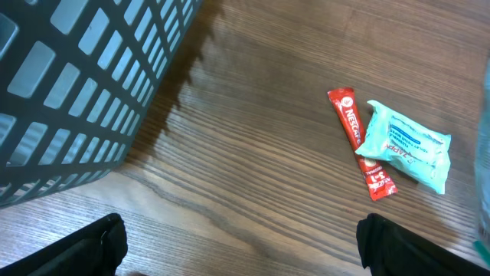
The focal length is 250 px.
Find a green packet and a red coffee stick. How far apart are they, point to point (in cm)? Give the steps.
Green packet: pixel (402, 142), depth ~ 30.6 cm
Red coffee stick: pixel (380, 183), depth ~ 32.0 cm
Difference in the image plane ~ 5.6 cm
Depth difference = 32.0 - 30.6 = 1.4 cm
Distance = sqrt(difference in the image plane**2 + depth difference**2) = sqrt(5.6**2 + 1.4**2) = 5.8 cm
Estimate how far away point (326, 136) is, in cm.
33.4
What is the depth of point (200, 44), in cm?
34.1
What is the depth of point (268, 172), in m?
0.323
